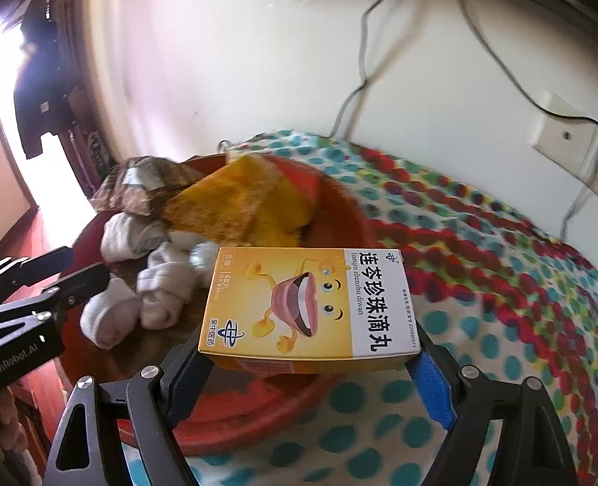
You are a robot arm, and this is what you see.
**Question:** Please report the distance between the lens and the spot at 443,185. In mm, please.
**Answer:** 312 mm.

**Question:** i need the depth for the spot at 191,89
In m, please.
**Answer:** 0.555 m.

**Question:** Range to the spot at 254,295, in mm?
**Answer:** 97 mm.

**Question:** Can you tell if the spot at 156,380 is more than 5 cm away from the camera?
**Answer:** Yes.

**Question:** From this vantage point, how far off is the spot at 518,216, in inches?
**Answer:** 10.4 in.

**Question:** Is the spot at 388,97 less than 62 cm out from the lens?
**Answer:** Yes.

